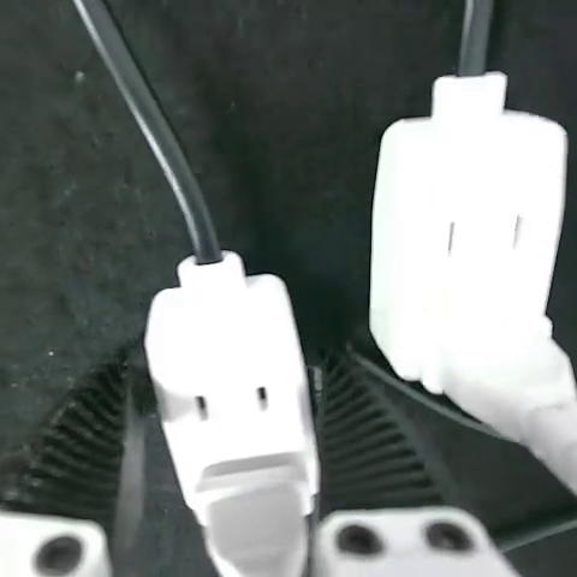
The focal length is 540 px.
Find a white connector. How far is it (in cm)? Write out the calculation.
Location: (227, 367)
Endpoints: (165, 434), (308, 401)
Size in the image = √((308 - 165)² + (434 - 401)²) = 147 px
True size ≈ 2.9 cm
Depth = focal length · true size / size in the image = 540 · 2.9 / 147 = 10.7 cm
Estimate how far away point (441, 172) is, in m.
0.09
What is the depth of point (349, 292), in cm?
12.4
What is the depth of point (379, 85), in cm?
10.4
